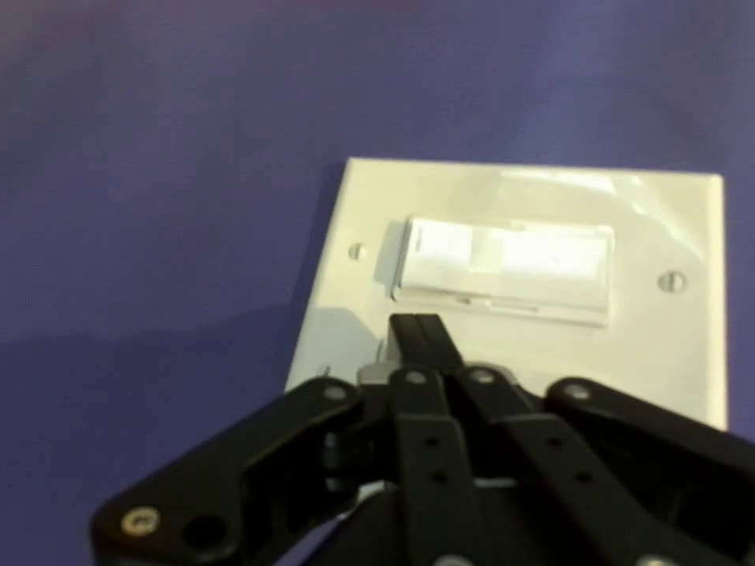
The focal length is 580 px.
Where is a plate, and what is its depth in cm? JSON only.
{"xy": [662, 346], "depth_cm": 16.8}
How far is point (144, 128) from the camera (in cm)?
26.3
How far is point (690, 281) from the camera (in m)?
0.17
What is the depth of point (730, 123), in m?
0.20
